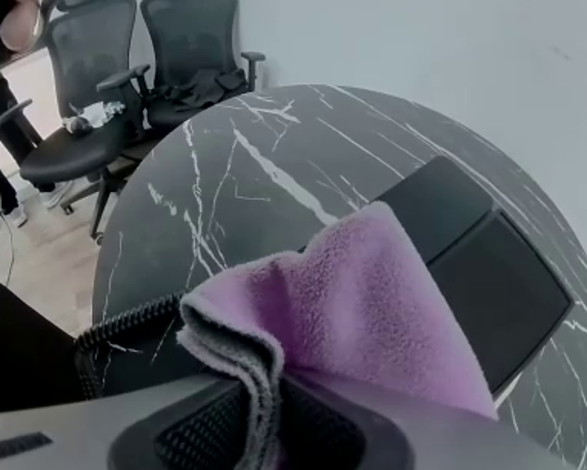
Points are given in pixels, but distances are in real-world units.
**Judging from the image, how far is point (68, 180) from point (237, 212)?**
roughly 0.988 metres

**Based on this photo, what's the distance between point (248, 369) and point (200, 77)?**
roughly 1.435 metres

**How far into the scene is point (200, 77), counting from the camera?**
roughly 1.082 metres

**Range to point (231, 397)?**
roughly 0.075 metres

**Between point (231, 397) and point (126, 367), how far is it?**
roughly 0.104 metres

